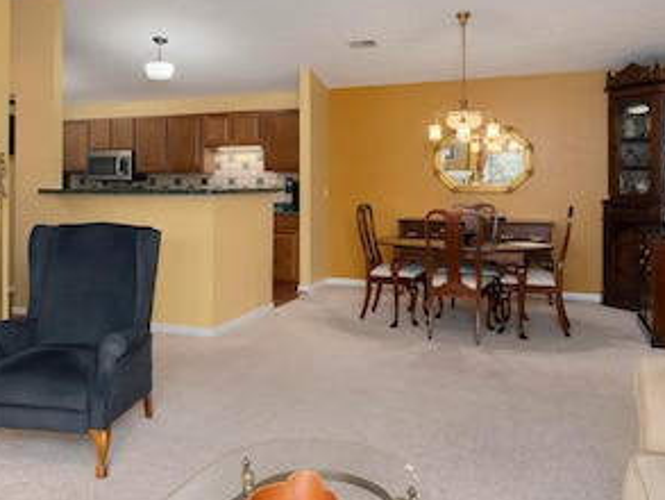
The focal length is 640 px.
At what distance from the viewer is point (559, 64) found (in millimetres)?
6778

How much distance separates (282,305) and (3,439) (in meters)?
3.56

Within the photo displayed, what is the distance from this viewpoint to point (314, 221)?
285 inches

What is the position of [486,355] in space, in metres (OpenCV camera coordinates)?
(1.01, 0.69, 4.72)

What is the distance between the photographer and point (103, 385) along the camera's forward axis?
2584mm

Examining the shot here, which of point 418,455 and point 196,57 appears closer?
point 418,455

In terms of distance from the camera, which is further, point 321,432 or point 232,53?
point 232,53

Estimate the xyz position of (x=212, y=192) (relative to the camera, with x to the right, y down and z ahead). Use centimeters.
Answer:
(-94, -45, 475)

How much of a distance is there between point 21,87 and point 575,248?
5.73m

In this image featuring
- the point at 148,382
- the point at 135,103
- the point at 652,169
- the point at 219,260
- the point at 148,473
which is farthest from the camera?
the point at 135,103

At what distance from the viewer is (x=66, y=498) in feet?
7.85

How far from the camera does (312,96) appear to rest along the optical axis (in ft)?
22.9

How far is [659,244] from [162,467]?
3.83 meters

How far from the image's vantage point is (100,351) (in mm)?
2637

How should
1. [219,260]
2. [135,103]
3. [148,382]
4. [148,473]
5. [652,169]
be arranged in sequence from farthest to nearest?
[135,103], [652,169], [219,260], [148,382], [148,473]

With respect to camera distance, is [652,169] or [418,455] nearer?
[418,455]

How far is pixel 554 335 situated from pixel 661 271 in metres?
0.91

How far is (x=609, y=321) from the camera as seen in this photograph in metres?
6.03

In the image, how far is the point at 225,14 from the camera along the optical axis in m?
5.39

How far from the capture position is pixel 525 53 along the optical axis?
644cm

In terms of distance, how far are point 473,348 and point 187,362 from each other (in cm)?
205

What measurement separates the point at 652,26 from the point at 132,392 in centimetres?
533

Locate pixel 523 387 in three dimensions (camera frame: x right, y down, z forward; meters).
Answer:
(1.06, 0.76, 4.01)
